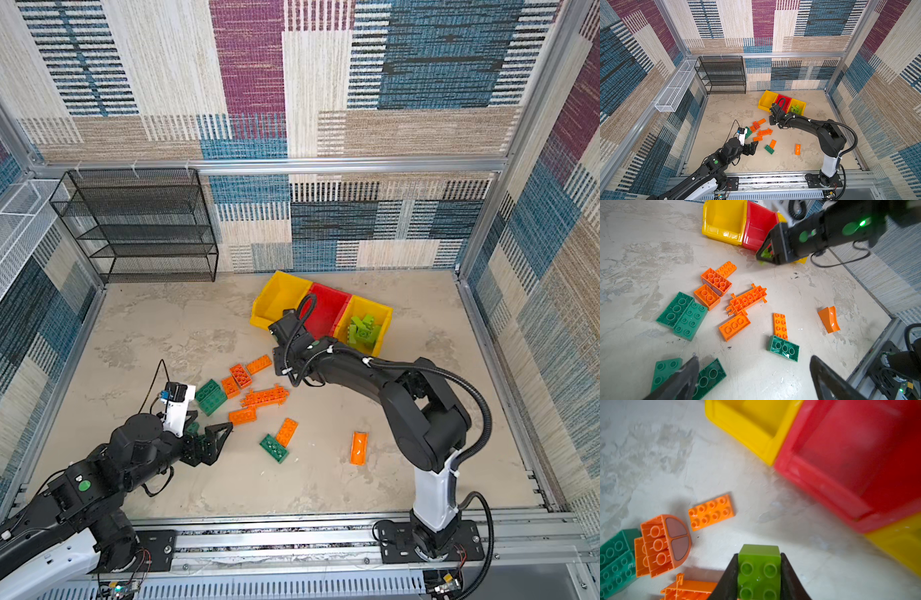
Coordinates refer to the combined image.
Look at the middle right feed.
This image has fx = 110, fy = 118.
**if the hand moves 2.1 centimeters straight ahead, does it still fall short of the dark green brick at (709,376)
Write 1 for yes and 0 for no.**
1

**Can you see if the dark green brick at (709,376) is left of the fingertips? Write 1 for yes and 0 for no.**
1

